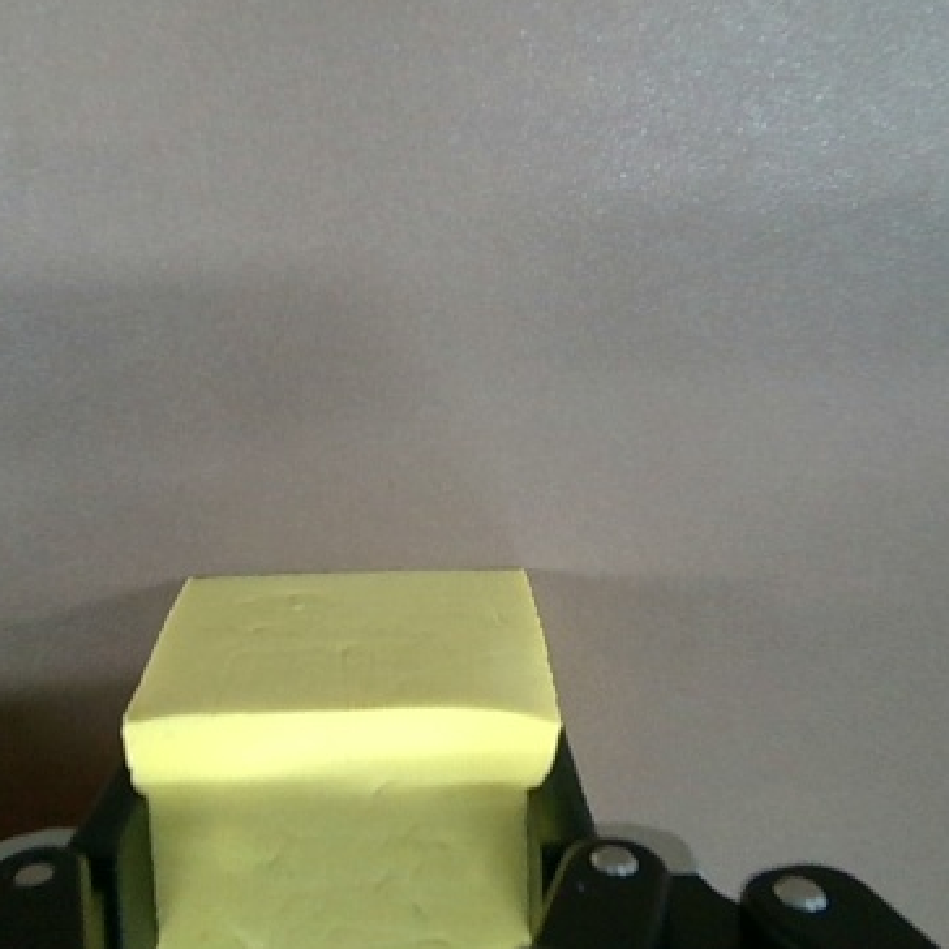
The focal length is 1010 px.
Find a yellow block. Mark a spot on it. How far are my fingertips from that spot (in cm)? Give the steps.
Where the fingertips would meet: at (348, 770), depth: about 16.4 cm
Yellow block: at (342, 736), depth: about 13.6 cm
Forward = object depth - fingertip depth = 13.6 - 16.4 = -2.8 cm
Right of the fingertips: about 0.1 cm
Down from the fingertips: about -1.5 cm
Distance = sqrt(forward^2 + right^2 + down^2) = sqrt((-2.8)^2 + 0.1^2 + (-1.5)^2) = 3.2 cm
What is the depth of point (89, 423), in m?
0.182
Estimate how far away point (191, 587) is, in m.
0.180
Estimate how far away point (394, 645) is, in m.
0.157
